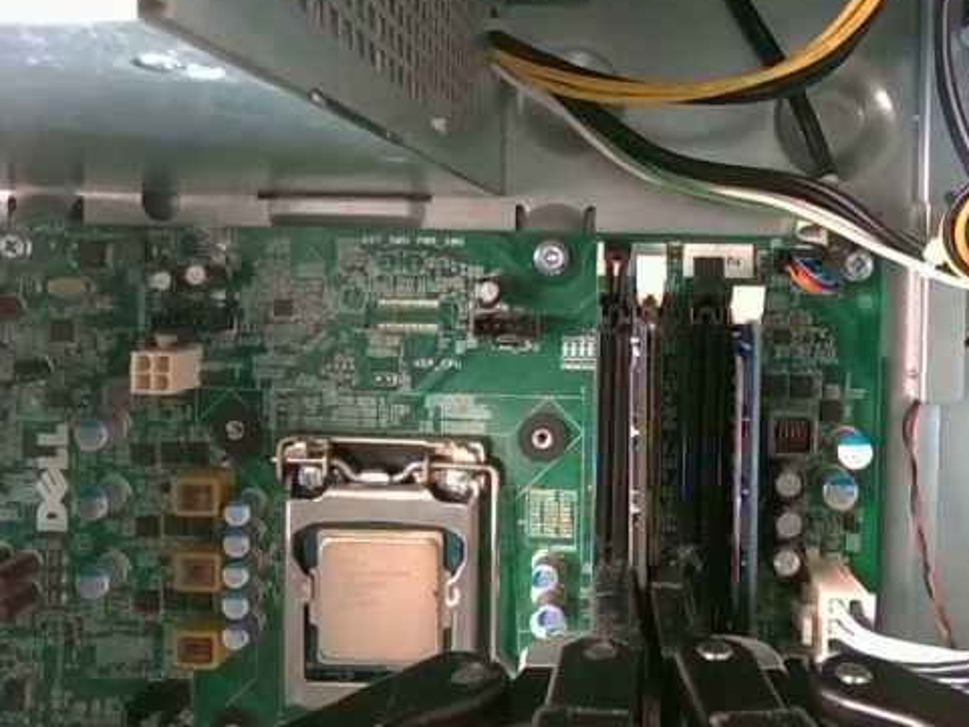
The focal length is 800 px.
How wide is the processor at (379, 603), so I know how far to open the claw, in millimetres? around 31 millimetres
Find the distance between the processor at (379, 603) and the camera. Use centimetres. around 18.7 centimetres
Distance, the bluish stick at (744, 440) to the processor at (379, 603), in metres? around 0.094 metres
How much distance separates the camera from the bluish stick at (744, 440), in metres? around 0.171 metres
